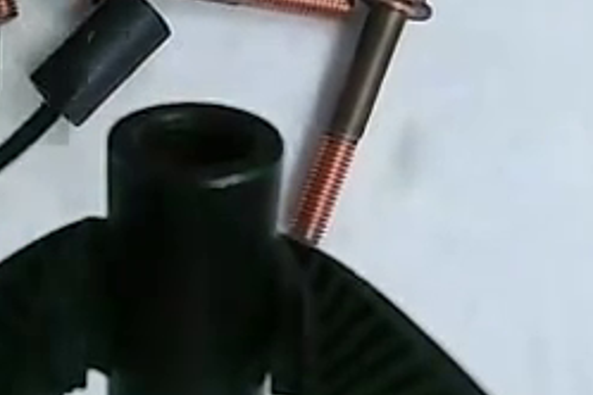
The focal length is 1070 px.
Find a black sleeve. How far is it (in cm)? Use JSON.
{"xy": [196, 174], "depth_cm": 11.5}
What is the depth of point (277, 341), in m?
0.13
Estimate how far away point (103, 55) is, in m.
0.26
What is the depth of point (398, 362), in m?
0.11
